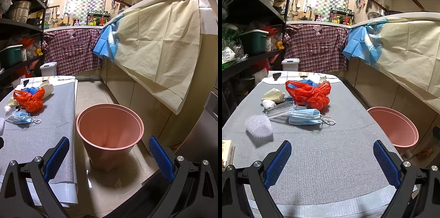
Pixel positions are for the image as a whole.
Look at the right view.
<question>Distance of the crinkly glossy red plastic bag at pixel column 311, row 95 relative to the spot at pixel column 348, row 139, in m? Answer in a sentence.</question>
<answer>The crinkly glossy red plastic bag at pixel column 311, row 95 lies at a distance from the spot at pixel column 348, row 139 of about 0.151 meters.</answer>
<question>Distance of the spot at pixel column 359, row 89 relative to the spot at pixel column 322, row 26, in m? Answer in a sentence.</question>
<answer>The spot at pixel column 359, row 89 lies at a distance from the spot at pixel column 322, row 26 of about 0.878 meters.</answer>
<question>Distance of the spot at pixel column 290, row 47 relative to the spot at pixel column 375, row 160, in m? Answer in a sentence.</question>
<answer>The spot at pixel column 290, row 47 lies at a distance from the spot at pixel column 375, row 160 of about 1.376 meters.</answer>
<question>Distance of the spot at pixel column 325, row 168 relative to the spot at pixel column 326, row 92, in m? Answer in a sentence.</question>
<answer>The spot at pixel column 325, row 168 lies at a distance from the spot at pixel column 326, row 92 of about 0.225 meters.</answer>
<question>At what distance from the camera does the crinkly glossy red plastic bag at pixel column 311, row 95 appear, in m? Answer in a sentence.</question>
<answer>The crinkly glossy red plastic bag at pixel column 311, row 95 has a depth from the camera of 0.300 meters.</answer>
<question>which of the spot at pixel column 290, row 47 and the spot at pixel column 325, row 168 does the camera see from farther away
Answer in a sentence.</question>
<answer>Of the spot at pixel column 290, row 47 and the spot at pixel column 325, row 168, the one farther from the camera is the spot at pixel column 290, row 47.</answer>
